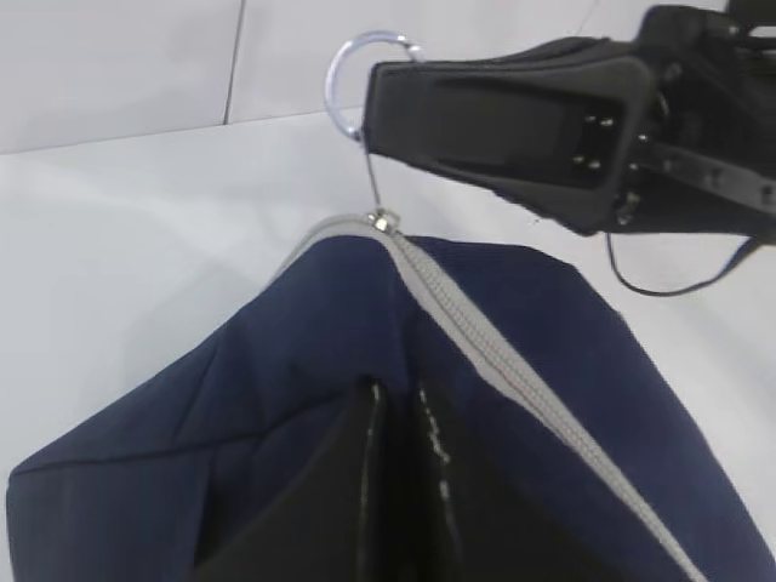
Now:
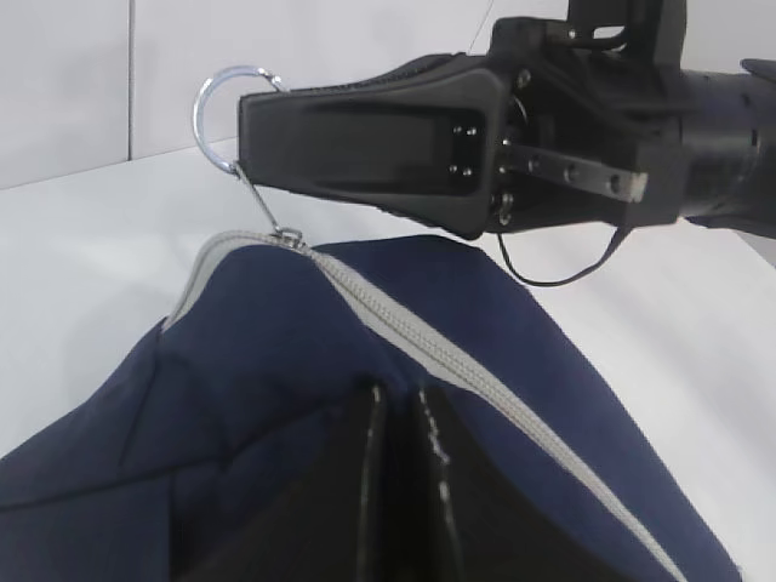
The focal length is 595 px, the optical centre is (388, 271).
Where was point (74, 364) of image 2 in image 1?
[161, 319]
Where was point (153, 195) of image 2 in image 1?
[245, 161]
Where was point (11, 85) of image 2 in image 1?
[125, 40]
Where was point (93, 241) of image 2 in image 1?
[186, 201]
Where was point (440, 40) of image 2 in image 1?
[546, 25]
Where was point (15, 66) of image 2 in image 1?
[131, 21]
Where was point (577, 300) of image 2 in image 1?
[665, 310]
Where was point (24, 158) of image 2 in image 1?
[129, 113]
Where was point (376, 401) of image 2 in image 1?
on the gripper
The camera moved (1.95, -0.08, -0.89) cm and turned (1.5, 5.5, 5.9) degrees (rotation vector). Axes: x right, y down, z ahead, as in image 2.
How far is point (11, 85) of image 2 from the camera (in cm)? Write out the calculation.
Match in image 1: (125, 40)
Lens distortion: small
With the camera's turn undone = (125, 40) rotated by (-1.5, -5.5, -5.9) degrees = (33, 79)
Disparity in x = 33 - 11 = 22 px
Pixels from centre = 33 - 388 = -355 px
Depth = (focal length * move right - pixels from centre * move ahead) / disparity = (595 * 1.95 - (-355) * (-0.89)) / 22 = (1160.25 - 315.95) / 22 = 844.3 / 22 = 38.4 cm
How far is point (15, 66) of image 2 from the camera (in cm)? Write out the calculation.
Match in image 1: (131, 21)
Lens distortion: small
With the camera's turn undone = (131, 21) rotated by (-1.5, -5.5, -5.9) degrees = (38, 59)
Disparity in x = 38 - 15 = 23 px
Pixels from centre = 38 - 388 = -350 px
Depth = (focal length * move right - pixels from centre * move ahead) / disparity = (595 * 1.95 - (-350) * (-0.89)) / 23 = (1160.25 - 311.5) / 23 = 848.75 / 23 = 36.9 cm
